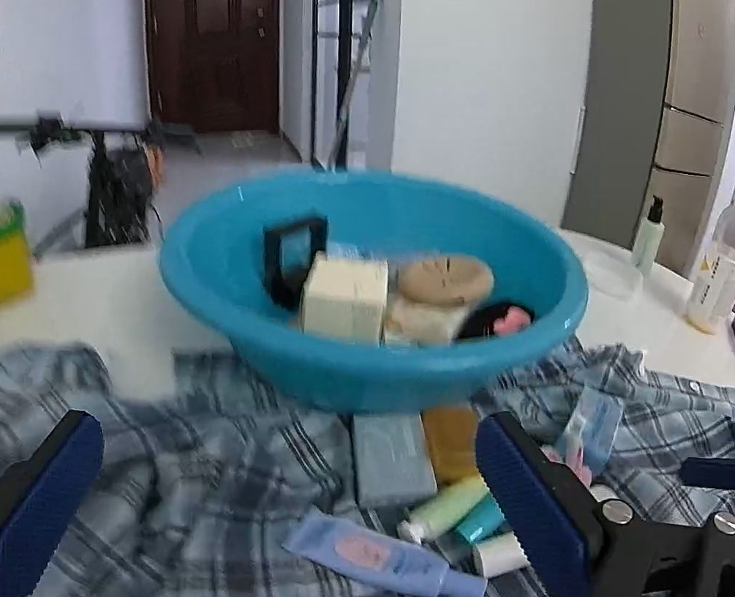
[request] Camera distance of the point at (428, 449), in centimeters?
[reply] 27.5 centimeters
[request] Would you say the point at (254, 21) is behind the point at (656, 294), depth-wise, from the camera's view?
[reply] yes
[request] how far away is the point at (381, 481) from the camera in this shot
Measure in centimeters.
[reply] 25.3 centimeters
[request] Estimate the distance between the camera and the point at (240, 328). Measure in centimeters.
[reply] 23.1 centimeters
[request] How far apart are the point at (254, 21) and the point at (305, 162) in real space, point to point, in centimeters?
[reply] 148.1 centimeters
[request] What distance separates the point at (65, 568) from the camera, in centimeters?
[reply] 15.4 centimeters
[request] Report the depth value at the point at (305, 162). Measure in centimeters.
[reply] 341.8 centimeters
